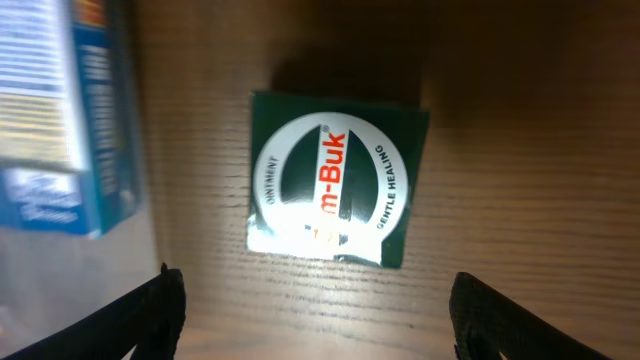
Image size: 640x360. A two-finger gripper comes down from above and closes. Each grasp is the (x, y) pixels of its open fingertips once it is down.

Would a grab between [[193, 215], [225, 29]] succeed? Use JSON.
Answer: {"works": false, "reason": "misses"}

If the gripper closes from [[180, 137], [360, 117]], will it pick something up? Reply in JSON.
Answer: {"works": false, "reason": "finger_hits_object"}

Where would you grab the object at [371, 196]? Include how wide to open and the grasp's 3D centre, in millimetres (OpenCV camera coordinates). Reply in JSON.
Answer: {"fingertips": [[238, 159], [433, 182]], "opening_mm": 83, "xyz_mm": [7, -3, 138]}

